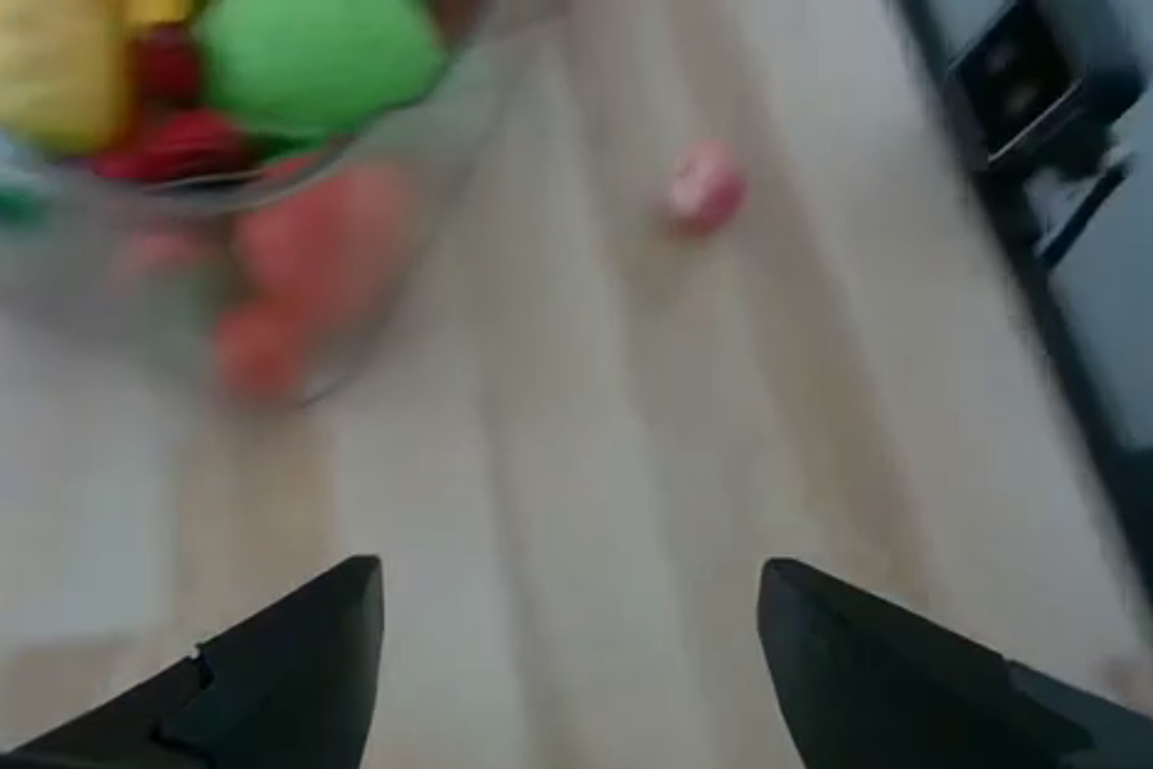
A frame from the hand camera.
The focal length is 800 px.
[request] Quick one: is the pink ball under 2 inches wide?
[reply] yes
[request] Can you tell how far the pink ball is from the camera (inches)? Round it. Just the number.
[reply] 10
